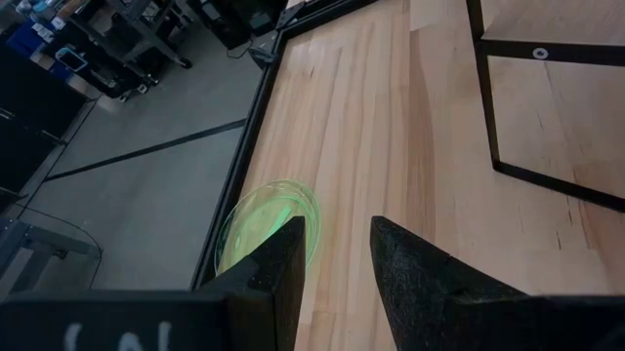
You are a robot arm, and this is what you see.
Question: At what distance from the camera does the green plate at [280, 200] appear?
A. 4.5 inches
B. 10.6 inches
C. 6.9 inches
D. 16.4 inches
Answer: D

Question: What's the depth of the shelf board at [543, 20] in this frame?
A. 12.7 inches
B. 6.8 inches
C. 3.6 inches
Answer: B

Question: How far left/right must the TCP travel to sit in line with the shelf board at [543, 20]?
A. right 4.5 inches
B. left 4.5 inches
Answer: A

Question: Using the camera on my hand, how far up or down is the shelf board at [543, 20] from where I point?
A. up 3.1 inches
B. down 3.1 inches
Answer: A

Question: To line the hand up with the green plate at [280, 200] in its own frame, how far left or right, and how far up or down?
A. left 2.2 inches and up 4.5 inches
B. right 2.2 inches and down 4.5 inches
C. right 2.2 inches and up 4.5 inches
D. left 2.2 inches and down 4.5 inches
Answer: D

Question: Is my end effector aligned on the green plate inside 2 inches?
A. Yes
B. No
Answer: B

